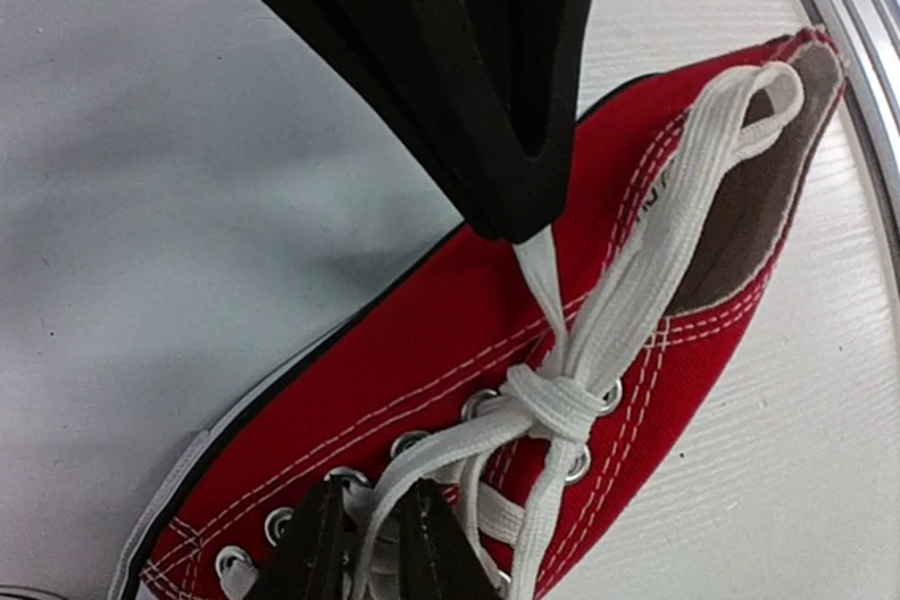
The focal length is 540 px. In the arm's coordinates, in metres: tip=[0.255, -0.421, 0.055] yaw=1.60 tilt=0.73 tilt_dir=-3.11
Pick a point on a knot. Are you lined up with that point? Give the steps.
Knot: pixel (567, 400)
Spot straight below the gripper: (381, 458)
Error right in the image ≈ 0.031 m
Error up in the image ≈ 0.018 m
Image right, in the arm's axes = (cos(yaw), sin(yaw)) = (cos(1.60), sin(1.60)) = (-0.029, 1.000)
Image up, in the arm's axes = (-sin(yaw), cos(yaw)) = (-1.000, -0.029)
Move = error right · image right + error up · image up = 0.031 · (-0.029, 1.000) + 0.018 · (-1.000, -0.029) = (-0.019, 0.030) m
New position = tip + move = (0.255, -0.421) + (-0.019, 0.030) = (0.236, -0.391) m
Distance to move = √((-0.019)² + 0.030²) = 0.036 m
Lined up (within 0.02 m)? 0.036 ≥ 0.02, so no
